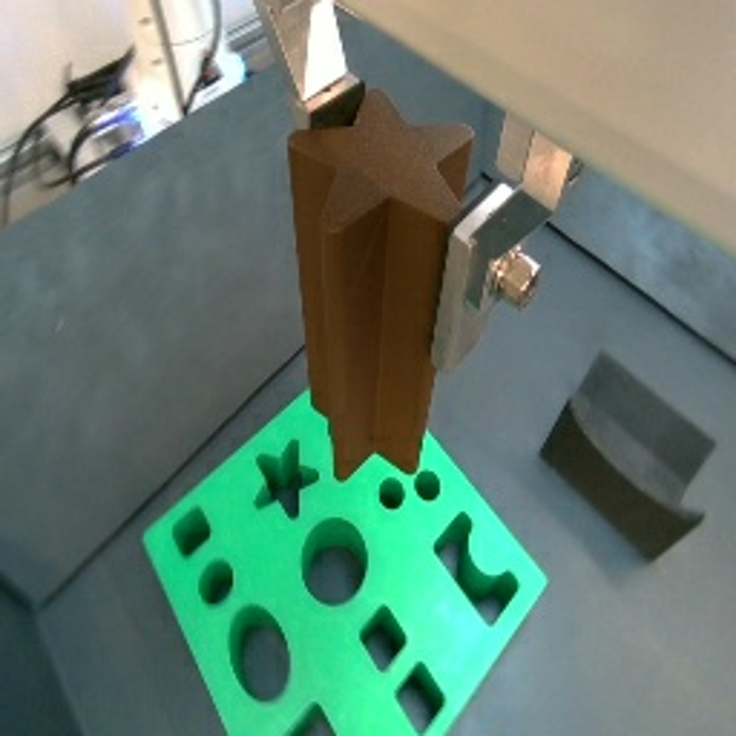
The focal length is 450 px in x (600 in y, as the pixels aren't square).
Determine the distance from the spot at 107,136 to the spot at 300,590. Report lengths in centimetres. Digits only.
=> 56.2
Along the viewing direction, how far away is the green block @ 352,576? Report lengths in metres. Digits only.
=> 0.395
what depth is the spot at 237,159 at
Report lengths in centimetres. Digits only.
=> 45.4
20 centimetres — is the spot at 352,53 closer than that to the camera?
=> No.
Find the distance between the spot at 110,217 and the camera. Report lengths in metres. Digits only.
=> 0.391
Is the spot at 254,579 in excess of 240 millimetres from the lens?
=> Yes.
